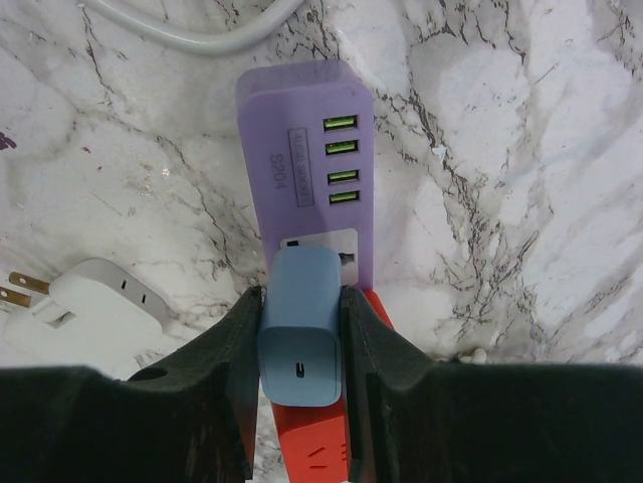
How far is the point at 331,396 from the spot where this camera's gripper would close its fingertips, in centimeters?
3.7

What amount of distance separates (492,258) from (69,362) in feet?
0.818

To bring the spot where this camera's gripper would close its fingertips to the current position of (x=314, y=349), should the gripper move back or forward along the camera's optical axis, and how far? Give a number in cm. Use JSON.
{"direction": "back", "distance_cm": 2.8}

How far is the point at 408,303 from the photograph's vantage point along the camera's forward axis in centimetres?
25.4

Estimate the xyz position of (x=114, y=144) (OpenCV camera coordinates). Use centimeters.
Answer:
(-8.7, -4.1, 16.1)

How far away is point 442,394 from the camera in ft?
0.105

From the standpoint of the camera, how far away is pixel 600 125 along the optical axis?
0.200 meters

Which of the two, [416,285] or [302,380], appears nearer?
[302,380]

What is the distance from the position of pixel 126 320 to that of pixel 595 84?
0.843ft

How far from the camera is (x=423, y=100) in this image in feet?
0.573

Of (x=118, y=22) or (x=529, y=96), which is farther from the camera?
(x=529, y=96)

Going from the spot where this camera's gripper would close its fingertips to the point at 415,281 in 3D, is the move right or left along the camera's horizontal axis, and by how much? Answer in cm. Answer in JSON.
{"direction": "right", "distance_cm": 6.2}

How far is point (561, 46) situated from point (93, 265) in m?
0.236

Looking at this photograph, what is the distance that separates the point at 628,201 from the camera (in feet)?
0.777

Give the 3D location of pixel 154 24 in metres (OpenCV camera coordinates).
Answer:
(-0.060, -0.077, 0.137)

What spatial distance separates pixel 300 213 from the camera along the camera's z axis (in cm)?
16.2

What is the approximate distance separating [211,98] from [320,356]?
0.110 metres

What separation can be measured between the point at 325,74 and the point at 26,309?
0.176m

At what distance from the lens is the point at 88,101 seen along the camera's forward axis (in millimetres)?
150

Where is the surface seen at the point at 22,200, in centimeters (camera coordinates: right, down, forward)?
(-13.0, -1.9, 16.8)

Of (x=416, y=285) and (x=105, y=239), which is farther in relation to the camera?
(x=416, y=285)

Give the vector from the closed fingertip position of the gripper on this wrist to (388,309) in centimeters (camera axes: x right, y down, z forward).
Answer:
(4.7, 2.2, 10.5)

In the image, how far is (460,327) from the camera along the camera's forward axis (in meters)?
0.280

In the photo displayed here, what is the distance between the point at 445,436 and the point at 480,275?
0.781 feet

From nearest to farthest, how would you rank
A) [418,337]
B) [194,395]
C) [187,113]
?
1. [194,395]
2. [187,113]
3. [418,337]

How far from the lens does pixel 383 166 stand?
0.626 feet

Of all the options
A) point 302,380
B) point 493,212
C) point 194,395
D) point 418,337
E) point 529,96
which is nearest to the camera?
point 194,395
